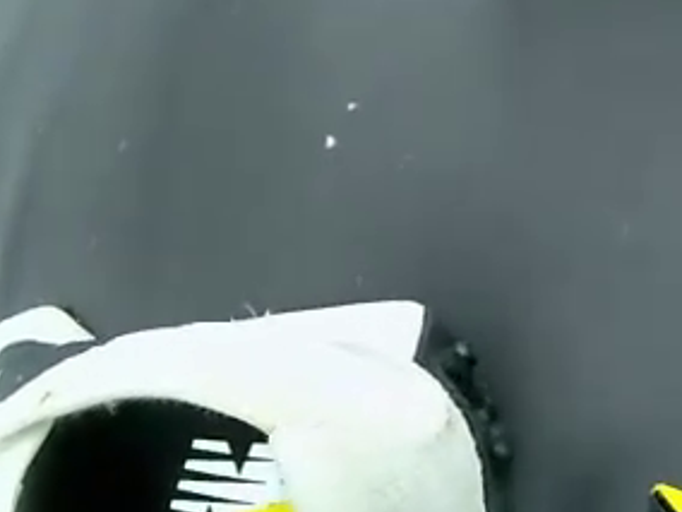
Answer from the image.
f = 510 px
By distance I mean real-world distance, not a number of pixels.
Q1. Can you measure pixel (558, 169) to pixel (512, 186)? No need to be exact. Answer in a sentence.
A1. A straight line from pixel (558, 169) to pixel (512, 186) would be 17 millimetres long.

Q2. From this vantage point, how far off is pixel (558, 169)? No need to be exact. Answer in a sentence.
A2. From the viewpoint of this photo, pixel (558, 169) is 162 millimetres away.

Q3. Could you work out the distance between pixel (503, 234) and pixel (402, 256)? No need to be exact. Answer in a sentence.
A3. The real-world distance between pixel (503, 234) and pixel (402, 256) is approximately 35 millimetres.

Q4. Distance of pixel (222, 118) from the lens? No need to be exact. Answer in a sentence.
A4. The camera is separated from pixel (222, 118) by 190 millimetres.

Q5. quick q: pixel (248, 176) under 100 millimetres from the cam?
A5. No

Q6. How far would I have to move to get from pixel (248, 176) to pixel (222, 118) in a straight line? No need to be exact. Answer in a sentence.
A6. Pixel (248, 176) and pixel (222, 118) are 27 millimetres apart.

Q7. Looking at this photo, what's the depth of pixel (503, 234)? No need to be exact. Answer in a sentence.
A7. The distance between the lens and pixel (503, 234) is 164 millimetres.

